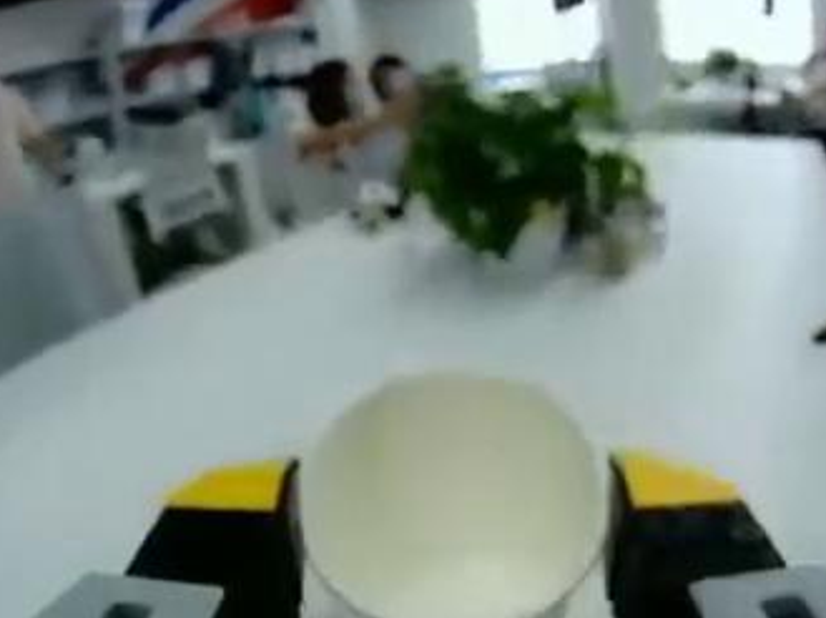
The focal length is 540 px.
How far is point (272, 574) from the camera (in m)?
0.074
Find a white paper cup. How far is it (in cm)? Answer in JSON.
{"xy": [453, 493], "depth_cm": 10.2}
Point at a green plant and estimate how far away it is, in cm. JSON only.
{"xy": [498, 162], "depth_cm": 70.7}
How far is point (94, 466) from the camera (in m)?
0.476
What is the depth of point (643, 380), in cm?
54.4
